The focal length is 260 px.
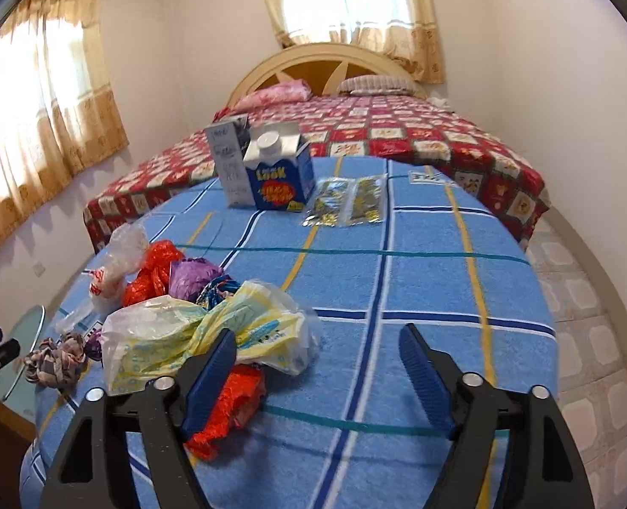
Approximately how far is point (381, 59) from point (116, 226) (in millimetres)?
2348

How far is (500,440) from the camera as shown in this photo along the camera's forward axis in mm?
85

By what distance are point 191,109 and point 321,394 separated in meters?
3.107

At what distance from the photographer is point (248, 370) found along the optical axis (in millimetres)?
144

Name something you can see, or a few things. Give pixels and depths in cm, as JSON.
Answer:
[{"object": "white carton", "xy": [232, 166], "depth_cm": 34.1}, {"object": "yellow-white plastic bag", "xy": [262, 326], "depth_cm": 15.7}, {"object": "blue milk carton", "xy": [278, 178], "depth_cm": 32.1}]

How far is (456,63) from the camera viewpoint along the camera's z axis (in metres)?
1.654

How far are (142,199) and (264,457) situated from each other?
868 millimetres

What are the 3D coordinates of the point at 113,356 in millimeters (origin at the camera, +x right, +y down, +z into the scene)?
(-117, 59, 112)

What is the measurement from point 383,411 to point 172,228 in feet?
1.173

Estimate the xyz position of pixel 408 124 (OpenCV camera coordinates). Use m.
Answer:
(0.276, -0.382, 0.666)

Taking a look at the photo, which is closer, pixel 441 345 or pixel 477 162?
pixel 441 345

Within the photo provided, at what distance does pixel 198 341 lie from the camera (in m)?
0.137

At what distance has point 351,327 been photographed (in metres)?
0.177

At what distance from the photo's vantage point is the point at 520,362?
118 millimetres

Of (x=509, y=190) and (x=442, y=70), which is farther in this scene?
(x=442, y=70)

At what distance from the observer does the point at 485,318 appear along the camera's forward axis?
0.152 meters

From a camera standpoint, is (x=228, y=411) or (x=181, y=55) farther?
(x=181, y=55)

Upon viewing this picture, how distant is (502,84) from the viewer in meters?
1.509
